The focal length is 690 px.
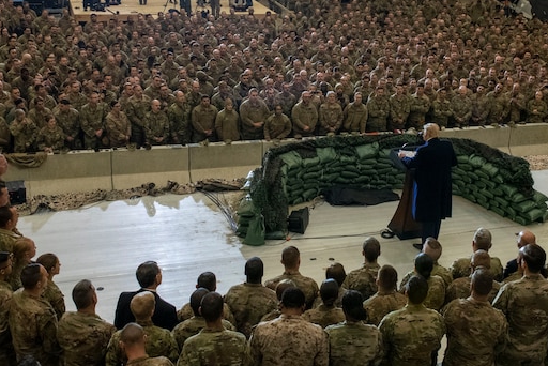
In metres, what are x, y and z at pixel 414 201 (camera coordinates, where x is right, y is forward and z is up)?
(1.80, 8.86, -0.24)

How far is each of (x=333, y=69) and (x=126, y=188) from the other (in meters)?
6.92

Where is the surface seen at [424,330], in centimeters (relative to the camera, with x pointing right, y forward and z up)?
(109, 501, -106)

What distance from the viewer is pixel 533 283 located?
548 centimetres

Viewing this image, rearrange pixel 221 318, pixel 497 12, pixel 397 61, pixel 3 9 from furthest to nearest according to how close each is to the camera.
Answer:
pixel 497 12 → pixel 3 9 → pixel 397 61 → pixel 221 318

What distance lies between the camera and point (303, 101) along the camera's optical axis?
1257cm

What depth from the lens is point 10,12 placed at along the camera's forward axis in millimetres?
19774

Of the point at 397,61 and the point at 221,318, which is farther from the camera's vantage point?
the point at 397,61

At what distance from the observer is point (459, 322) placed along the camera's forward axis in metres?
5.22

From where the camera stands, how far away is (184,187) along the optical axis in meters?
11.2

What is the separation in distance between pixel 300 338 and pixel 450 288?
1.91 meters

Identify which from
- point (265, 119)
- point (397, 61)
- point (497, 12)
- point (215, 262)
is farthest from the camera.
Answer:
point (497, 12)

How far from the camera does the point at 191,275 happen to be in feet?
27.4

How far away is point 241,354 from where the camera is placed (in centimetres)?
463

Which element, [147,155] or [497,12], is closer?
[147,155]

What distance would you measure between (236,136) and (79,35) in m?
7.77

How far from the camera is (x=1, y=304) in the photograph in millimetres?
5232

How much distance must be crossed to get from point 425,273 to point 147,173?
682 cm

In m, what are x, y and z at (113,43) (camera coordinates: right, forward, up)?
(-4.21, 17.99, 3.68)

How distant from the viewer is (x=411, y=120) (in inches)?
538

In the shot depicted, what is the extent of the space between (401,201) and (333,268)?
3876mm

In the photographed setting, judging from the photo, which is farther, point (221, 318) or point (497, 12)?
point (497, 12)

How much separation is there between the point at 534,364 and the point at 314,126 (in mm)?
7611
